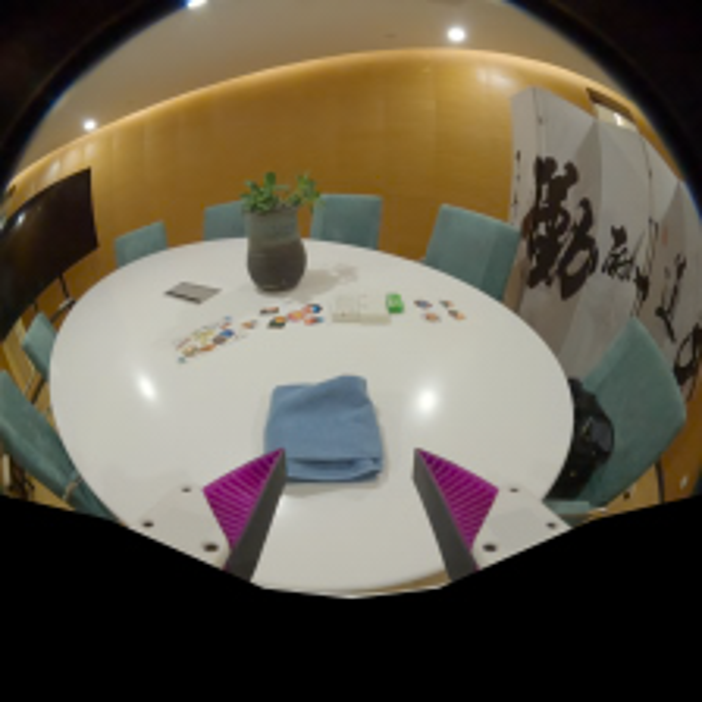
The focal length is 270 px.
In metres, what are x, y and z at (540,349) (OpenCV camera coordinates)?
(0.532, -0.002, 0.638)

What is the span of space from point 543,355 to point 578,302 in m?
1.058

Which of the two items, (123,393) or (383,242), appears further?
(383,242)

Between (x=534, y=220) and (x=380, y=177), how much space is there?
182.6cm

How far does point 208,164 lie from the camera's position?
7.761ft

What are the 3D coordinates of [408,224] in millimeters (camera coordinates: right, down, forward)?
(580, -1269, 2521)

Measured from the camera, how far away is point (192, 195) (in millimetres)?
2546

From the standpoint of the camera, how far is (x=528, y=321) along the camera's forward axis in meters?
1.358

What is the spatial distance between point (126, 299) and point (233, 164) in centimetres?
247.4

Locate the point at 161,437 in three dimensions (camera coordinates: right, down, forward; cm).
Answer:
(-37.3, 17.1, 42.1)

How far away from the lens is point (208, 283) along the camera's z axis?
989mm

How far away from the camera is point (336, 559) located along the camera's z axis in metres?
0.284

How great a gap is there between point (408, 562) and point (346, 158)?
10.144ft

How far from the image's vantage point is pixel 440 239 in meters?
1.349

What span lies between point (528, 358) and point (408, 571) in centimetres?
58.2

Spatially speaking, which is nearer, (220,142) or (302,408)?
(302,408)

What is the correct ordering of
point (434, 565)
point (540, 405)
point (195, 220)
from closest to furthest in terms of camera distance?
1. point (434, 565)
2. point (540, 405)
3. point (195, 220)

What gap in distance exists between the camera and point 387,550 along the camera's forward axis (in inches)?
11.62

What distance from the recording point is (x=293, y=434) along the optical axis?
408mm

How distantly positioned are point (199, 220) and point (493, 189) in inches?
131.02

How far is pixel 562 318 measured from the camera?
1284 millimetres

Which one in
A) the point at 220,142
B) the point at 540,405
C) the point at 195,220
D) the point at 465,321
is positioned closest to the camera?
the point at 540,405

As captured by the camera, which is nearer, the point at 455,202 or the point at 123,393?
the point at 123,393
